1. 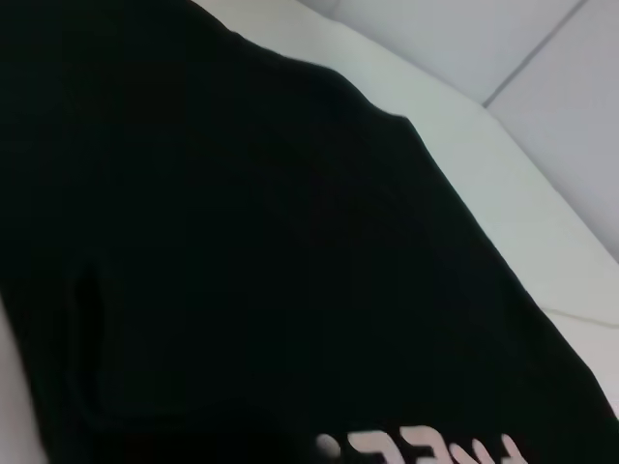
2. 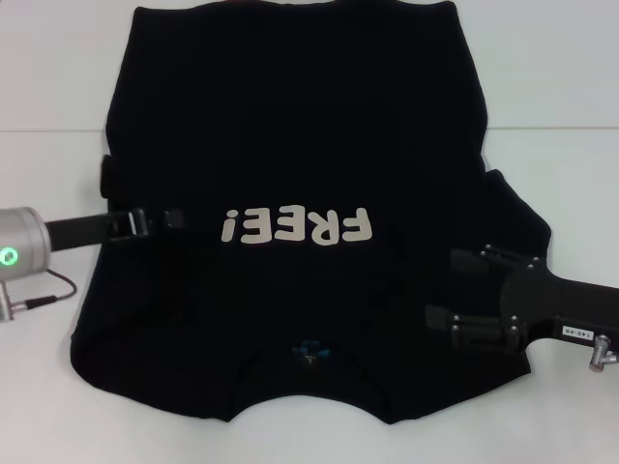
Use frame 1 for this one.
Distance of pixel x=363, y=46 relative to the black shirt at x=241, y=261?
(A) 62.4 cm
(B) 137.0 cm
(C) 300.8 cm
A

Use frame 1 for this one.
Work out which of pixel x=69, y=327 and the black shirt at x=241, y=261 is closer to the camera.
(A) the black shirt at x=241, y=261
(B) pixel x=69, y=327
B

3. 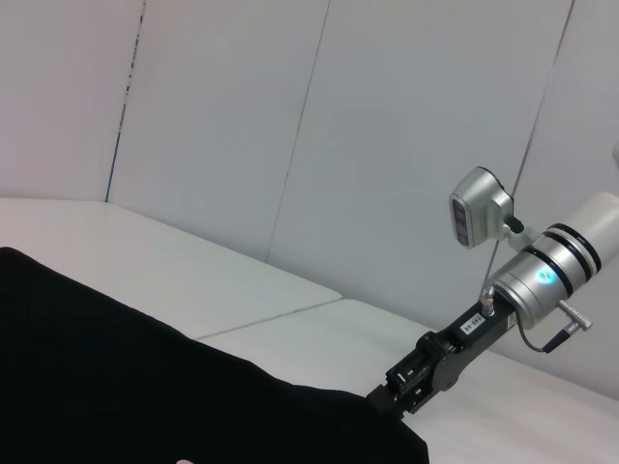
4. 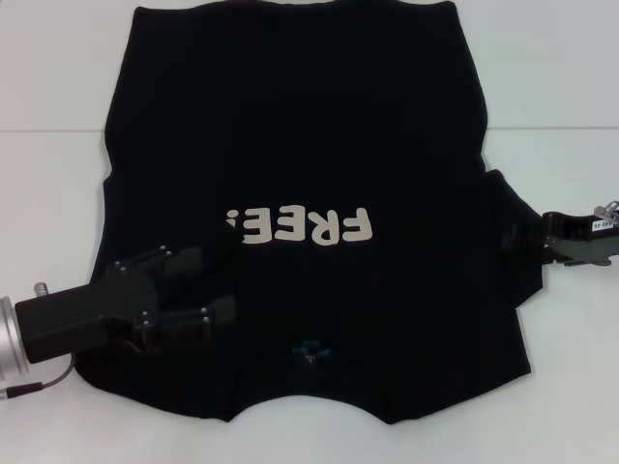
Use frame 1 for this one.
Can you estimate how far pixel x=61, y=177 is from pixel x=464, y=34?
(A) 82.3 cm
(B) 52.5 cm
A

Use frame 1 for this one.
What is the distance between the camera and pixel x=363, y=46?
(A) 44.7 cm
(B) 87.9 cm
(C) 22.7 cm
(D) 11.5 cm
B

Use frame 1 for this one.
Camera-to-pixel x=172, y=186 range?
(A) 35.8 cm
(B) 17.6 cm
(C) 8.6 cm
A

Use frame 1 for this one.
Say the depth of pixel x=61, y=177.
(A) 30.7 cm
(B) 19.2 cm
A

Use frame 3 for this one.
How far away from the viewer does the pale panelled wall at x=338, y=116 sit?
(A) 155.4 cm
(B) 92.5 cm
B

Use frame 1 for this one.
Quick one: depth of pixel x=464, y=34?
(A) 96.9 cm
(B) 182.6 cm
A

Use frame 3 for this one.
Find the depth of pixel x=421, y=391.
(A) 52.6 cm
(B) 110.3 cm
A

